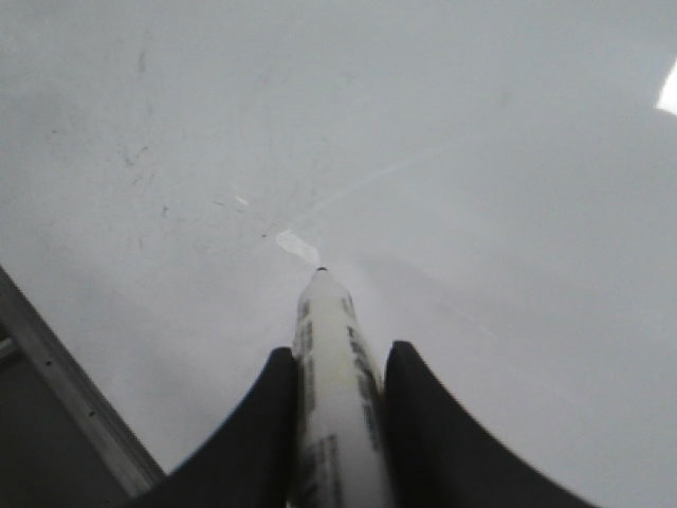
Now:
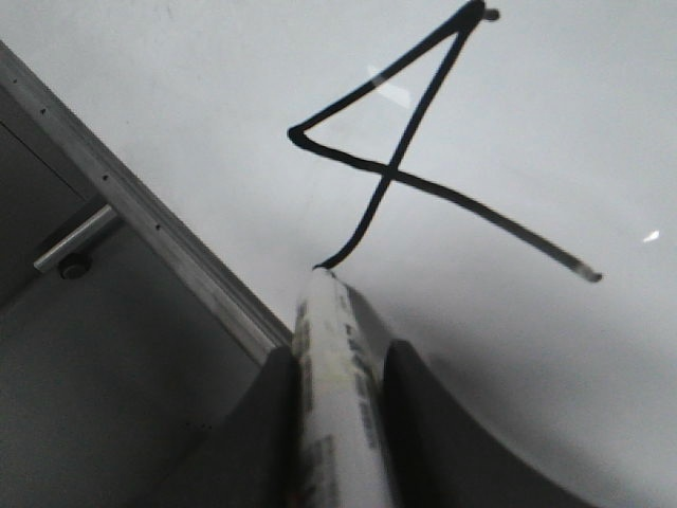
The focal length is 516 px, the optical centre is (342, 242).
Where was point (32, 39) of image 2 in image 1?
[6, 234]
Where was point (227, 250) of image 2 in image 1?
[157, 440]
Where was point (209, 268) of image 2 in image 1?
[137, 455]
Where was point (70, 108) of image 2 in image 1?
[29, 297]
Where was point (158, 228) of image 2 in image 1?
[91, 414]
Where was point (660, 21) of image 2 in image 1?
[464, 325]
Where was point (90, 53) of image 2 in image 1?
[62, 258]
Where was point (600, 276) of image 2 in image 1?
hidden
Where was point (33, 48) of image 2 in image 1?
[5, 241]
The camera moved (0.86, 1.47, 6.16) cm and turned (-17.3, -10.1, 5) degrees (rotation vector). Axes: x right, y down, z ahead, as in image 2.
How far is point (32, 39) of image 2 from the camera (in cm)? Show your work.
Match in image 1: (6, 234)
Lens distortion: small
With the camera's turn undone = (6, 234) rotated by (17.3, 10.1, -5) degrees = (107, 105)
Disparity in x = 107 − 32 = 75 px
Pixels from centre = 107 − 342 = -235 px
Depth = (focal length × move right − pixels from centre × move ahead) ÷ disparity = (516 × 0.86 − (-235) × 6.16) ÷ 75 = (443.76 − (-1447.6)) ÷ 75 = 1891.36 ÷ 75 = 25.2 cm
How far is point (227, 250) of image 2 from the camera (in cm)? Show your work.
Match in image 1: (157, 440)
Lens distortion: small
With the camera's turn undone = (157, 440) rotated by (17.3, 10.1, -5) degrees = (273, 280)
Disparity in x = 273 − 227 = 46 px
Pixels from centre = 273 − 342 = -69 px
Depth = (focal length × move right − pixels from centre × move ahead) ÷ disparity = (516 × 0.86 − (-69) × 6.16) ÷ 46 = (443.76 − (-425.04)) ÷ 46 = 868.8 ÷ 46 = 18.9 cm
